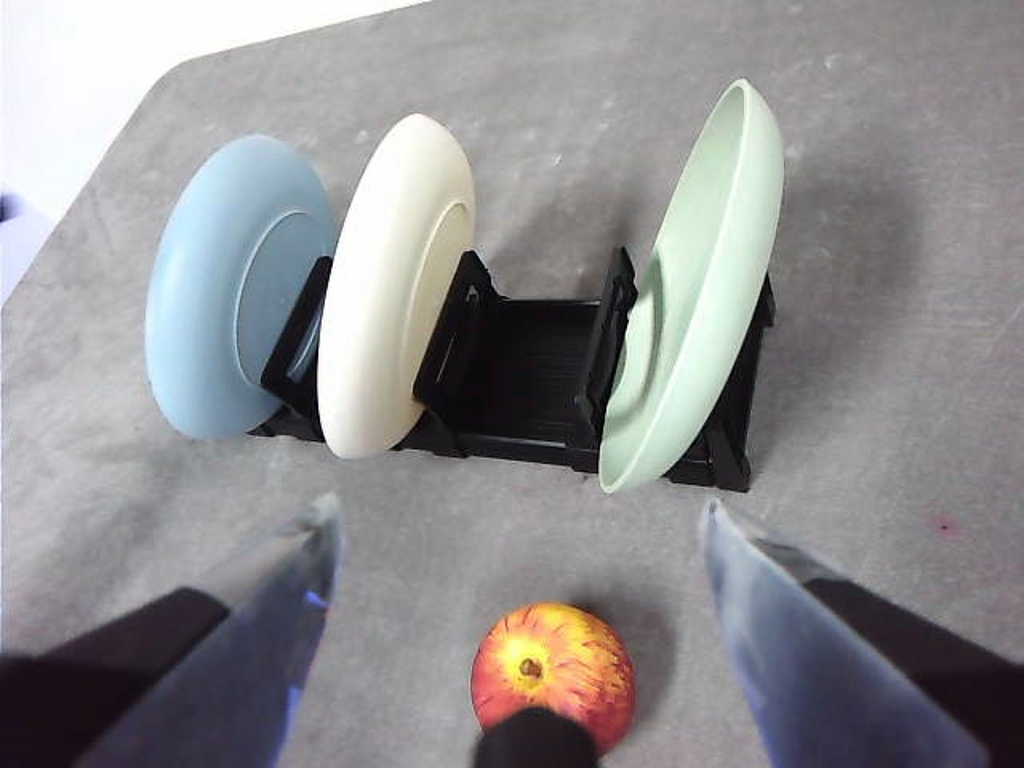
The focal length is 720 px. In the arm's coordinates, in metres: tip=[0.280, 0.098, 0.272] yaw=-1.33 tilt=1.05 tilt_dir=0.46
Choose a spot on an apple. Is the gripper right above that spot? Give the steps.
Apple: at (552, 669)
Spot straight below the gripper: (719, 759)
Error right in the image ≈ -0.059 m
Error up in the image ≈ 0.028 m
Image right, in the arm's axes = (cos(yaw), sin(yaw)) = (cos(-1.33), sin(-1.33)) = (0.238, -0.971)
Image up, in the arm's axes = (-sin(yaw), cos(yaw)) = (0.971, 0.238)
Move = error right * image right + error up * image up = -0.059 * (0.238, -0.971) + 0.028 * (0.971, 0.238) = (0.013, 0.064) m
Target = tip + move = (0.280, 0.098) + (0.013, 0.064) = (0.293, 0.162) m
Length of the move = sqrt(0.013^2 + 0.064^2) = 0.065 m
Lined up (within 0.02 m)? 0.065 >= 0.02, so no
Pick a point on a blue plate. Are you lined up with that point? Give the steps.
Blue plate: at (232, 306)
Spot straight below the gripper: (719, 759)
Error right in the image ≈ -0.224 m
Error up in the image ≈ 0.222 m
Image right, in the arm's axes = (cos(yaw), sin(yaw)) = (cos(-1.33), sin(-1.33)) = (0.238, -0.971)
Image up, in the arm's axes = (-sin(yaw), cos(yaw)) = (0.971, 0.238)
Move = error right * image right + error up * image up = -0.224 * (0.238, -0.971) + 0.222 * (0.971, 0.238) = (0.162, 0.270) m
Target = tip + move = (0.280, 0.098) + (0.162, 0.270) = (0.442, 0.368) m
Length of the move = sqrt(0.162^2 + 0.270^2) = 0.315 m
Lined up (within 0.02 m)? 0.315 >= 0.02, so no
